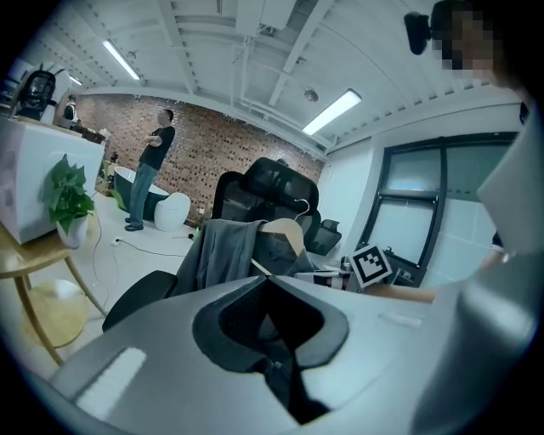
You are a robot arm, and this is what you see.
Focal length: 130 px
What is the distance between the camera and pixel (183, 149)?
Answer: 7.0ft.
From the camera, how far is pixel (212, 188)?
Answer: 7.9ft.
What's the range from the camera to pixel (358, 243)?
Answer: 5.5ft.
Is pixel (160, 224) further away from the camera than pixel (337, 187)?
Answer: No.
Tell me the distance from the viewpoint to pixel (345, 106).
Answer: 3.8ft.
